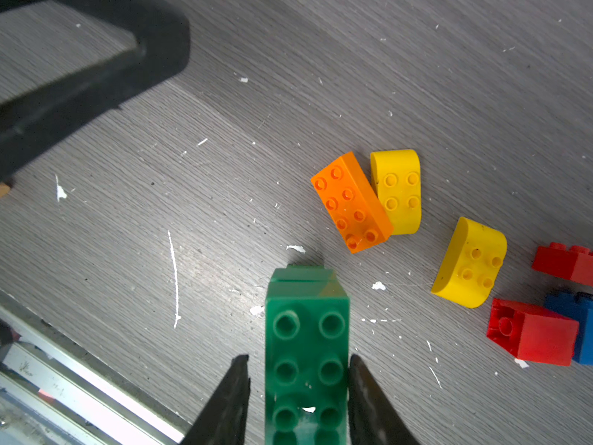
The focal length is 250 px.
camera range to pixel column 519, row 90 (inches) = 7.6
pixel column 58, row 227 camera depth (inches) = 8.6
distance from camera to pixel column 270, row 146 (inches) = 8.1
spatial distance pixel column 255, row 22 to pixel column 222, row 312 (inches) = 8.8
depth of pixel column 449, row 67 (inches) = 7.6
